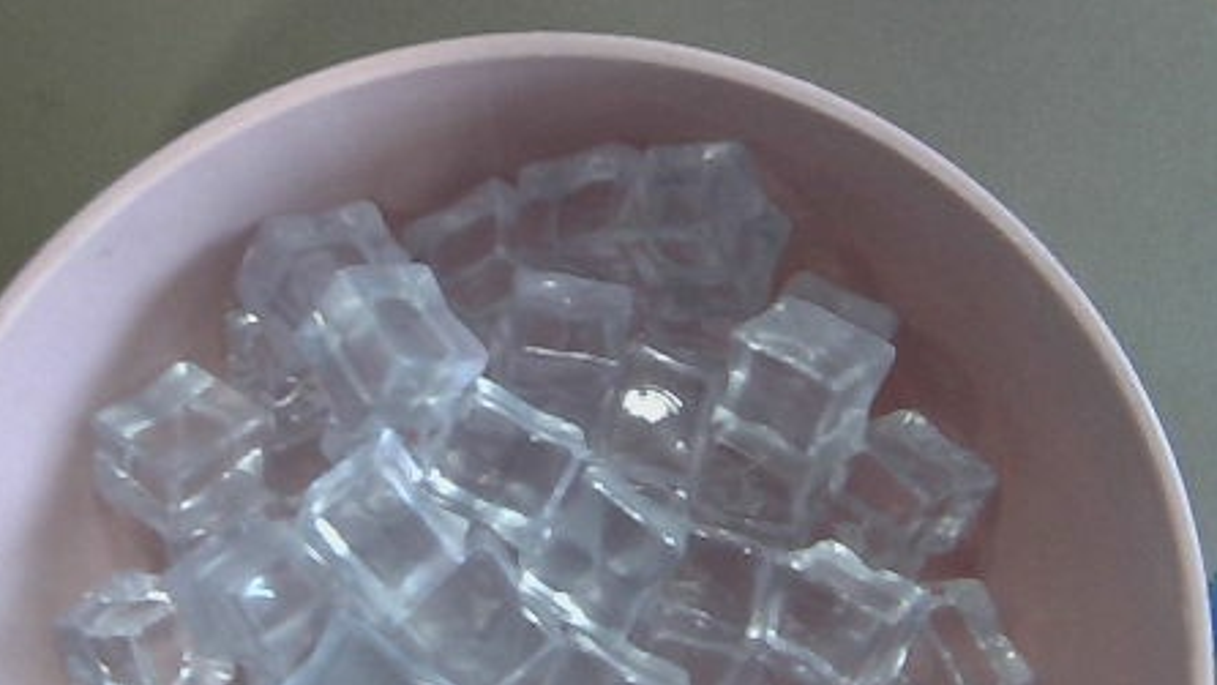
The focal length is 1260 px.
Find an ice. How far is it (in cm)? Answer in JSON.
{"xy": [181, 446], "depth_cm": 23.2}
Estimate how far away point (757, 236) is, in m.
0.22
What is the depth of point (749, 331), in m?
0.22
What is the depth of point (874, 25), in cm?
28.3
